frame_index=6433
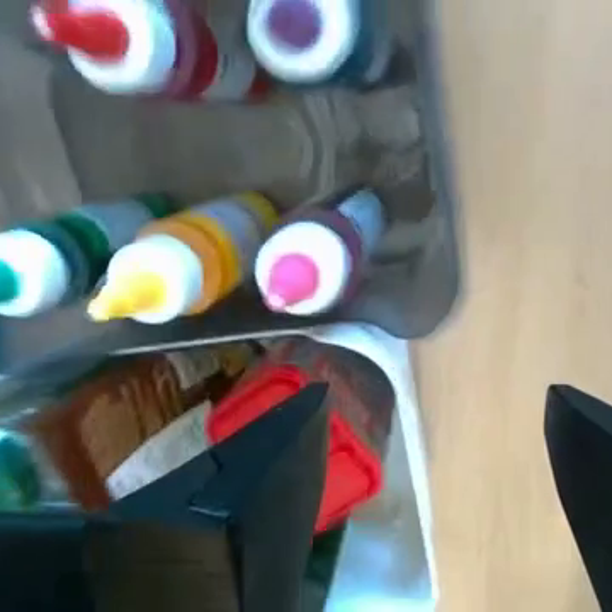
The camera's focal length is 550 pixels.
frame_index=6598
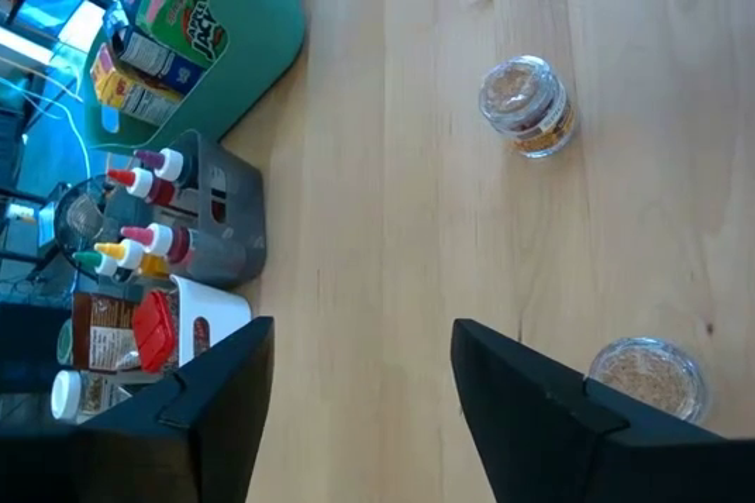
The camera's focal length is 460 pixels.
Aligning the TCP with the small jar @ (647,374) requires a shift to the right.
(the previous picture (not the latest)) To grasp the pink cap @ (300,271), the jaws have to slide left.
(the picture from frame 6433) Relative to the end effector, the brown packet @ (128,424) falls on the left.
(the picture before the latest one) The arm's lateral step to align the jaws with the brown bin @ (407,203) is 0.1 centimetres left.
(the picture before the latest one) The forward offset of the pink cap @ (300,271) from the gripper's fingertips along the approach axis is 6.2 centimetres.
